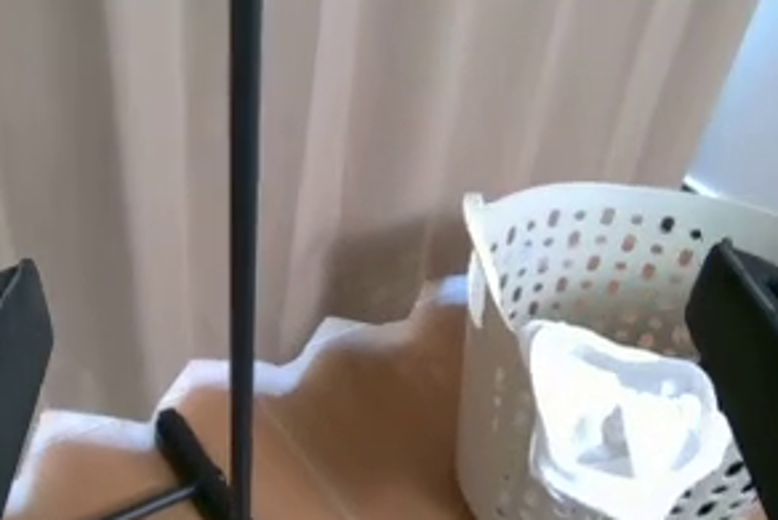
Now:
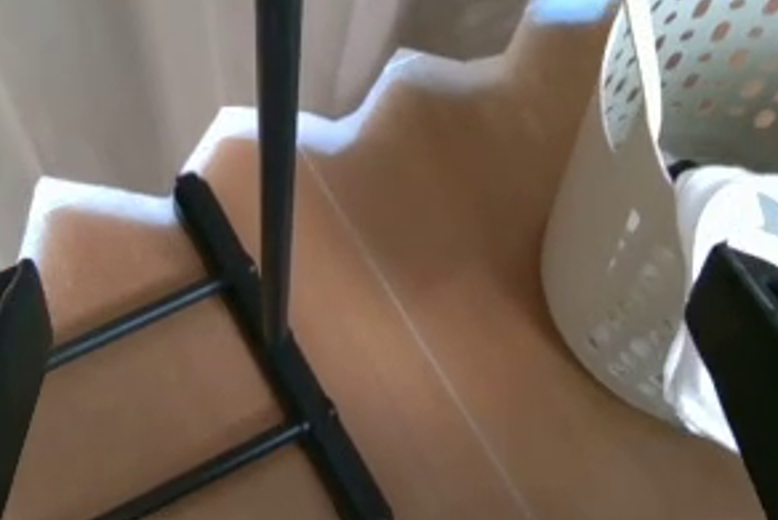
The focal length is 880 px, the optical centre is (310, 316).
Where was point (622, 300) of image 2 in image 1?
[509, 456]
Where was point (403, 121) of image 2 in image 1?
[334, 372]
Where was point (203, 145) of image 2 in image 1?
[178, 386]
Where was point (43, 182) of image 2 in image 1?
[47, 414]
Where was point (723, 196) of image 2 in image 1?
[545, 334]
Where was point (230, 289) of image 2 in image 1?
[201, 493]
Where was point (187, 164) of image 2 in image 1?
[165, 401]
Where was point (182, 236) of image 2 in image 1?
[160, 457]
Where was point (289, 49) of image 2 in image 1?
[250, 231]
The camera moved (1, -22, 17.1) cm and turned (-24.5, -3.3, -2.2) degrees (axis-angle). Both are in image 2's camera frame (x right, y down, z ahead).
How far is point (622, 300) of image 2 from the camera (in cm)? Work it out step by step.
Same point in image 1: (509, 456)
Lens distortion: small
Without the rotation = (509, 456) rotated by (24.5, 3.3, 2.2) degrees = (571, 81)
Parallax in y = 81 - 300 = -219 px
Pixels from centre = 81 - 316 = -235 px
Depth = (focal length * move down - pixels from centre * move ahead) / parallax = (880 * (-22) - (-235) * 17.1) / (-219) = (-19360 - (-4018.5)) / (-219) = -15341.5 / (-219) = 70.1 cm
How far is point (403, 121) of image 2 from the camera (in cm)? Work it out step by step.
Same point in image 1: (334, 372)
Lens distortion: small
Without the rotation = (334, 372) rotated by (24.5, 3.3, 2.2) degrees = (394, -18)
Parallax in y = -18 - 121 = -139 px
Pixels from centre = -18 - 316 = -334 px
Depth = (focal length * move down - pixels from centre * move ahead) / parallax = (880 * (-22) - (-334) * 17.1) / (-139) = (-19360 - (-5711.4)) / (-139) = -13648.6 / (-139) = 98.2 cm
